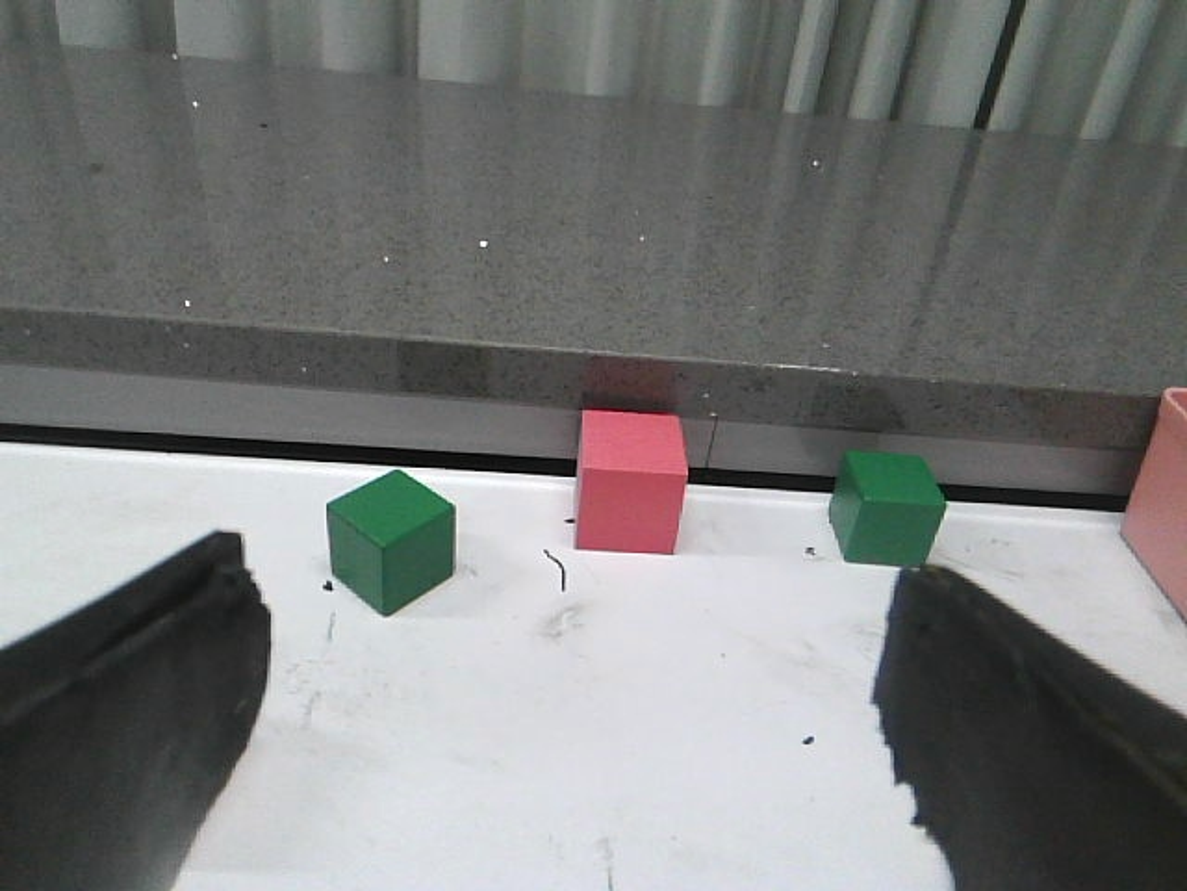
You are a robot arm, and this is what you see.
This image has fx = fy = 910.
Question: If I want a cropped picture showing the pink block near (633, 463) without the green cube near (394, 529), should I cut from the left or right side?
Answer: Left.

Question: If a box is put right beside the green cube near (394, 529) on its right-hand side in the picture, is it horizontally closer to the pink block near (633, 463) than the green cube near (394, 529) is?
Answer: Yes.

